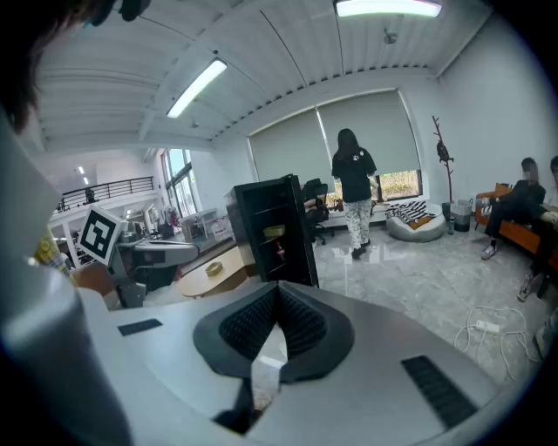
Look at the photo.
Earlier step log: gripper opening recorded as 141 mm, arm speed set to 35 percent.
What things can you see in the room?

There is a black open cabinet, a person standing, people seated on the right, a beanbag, a coat stand, window blinds, ceiling lights and a white power strip.

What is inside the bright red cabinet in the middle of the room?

The cabinet is black, not red; it holds a few small items.

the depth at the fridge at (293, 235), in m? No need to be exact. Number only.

0.9

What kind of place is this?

A bright indoor room, like an office or lounge

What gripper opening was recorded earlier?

141 mm

